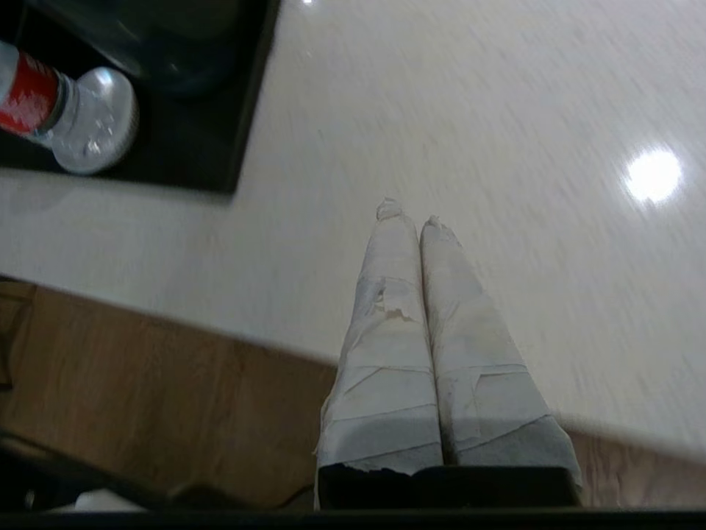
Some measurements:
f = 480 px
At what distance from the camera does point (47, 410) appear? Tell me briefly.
The camera is 1548 mm from point (47, 410).
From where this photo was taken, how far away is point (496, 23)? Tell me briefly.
Maybe 330 mm.
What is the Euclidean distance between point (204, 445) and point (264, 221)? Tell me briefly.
I'd say 1106 mm.
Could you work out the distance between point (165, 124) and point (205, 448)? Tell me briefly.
Roughly 1084 mm.
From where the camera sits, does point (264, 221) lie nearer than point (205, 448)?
Yes
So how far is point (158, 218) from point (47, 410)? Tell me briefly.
Straight line: 1474 mm.
